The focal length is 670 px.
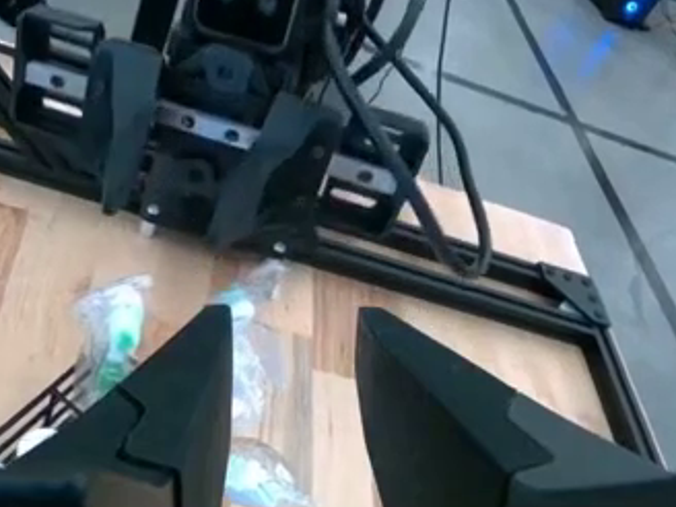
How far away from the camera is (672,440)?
206.4 cm

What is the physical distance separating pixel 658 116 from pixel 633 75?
0.41m

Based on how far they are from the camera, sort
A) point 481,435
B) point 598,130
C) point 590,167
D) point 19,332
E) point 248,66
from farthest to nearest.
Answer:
1. point 598,130
2. point 590,167
3. point 19,332
4. point 248,66
5. point 481,435

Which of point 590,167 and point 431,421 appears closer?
point 431,421

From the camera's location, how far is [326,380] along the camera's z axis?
507 millimetres

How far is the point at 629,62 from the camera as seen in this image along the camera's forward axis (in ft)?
13.92

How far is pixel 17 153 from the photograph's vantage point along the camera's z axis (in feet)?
1.62

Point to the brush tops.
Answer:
(112, 324)

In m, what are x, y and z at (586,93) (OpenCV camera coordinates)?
(1.248, -0.822, 3.610)

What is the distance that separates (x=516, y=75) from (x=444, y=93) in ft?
2.13

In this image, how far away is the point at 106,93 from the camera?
25.7cm

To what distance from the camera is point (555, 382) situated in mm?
617

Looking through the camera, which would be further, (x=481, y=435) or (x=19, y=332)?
(x=19, y=332)

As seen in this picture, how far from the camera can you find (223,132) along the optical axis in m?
0.29

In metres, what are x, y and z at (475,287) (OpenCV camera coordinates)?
(0.121, 0.030, 0.638)

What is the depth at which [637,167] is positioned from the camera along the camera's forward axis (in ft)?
10.63

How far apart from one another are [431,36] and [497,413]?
11.390 ft

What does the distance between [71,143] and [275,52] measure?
10.1cm
